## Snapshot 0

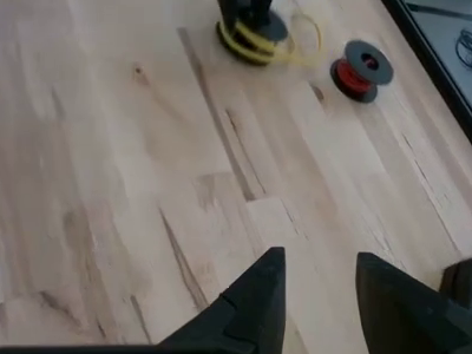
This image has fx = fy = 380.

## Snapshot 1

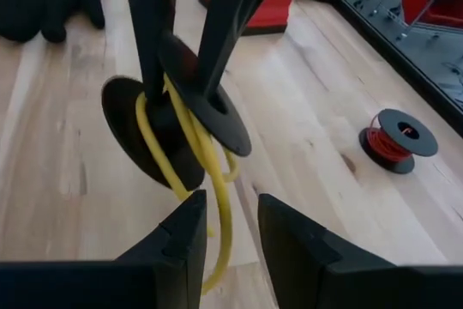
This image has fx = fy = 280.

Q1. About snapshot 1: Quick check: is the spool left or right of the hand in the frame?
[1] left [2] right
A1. 2

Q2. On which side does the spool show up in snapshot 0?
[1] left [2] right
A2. 2

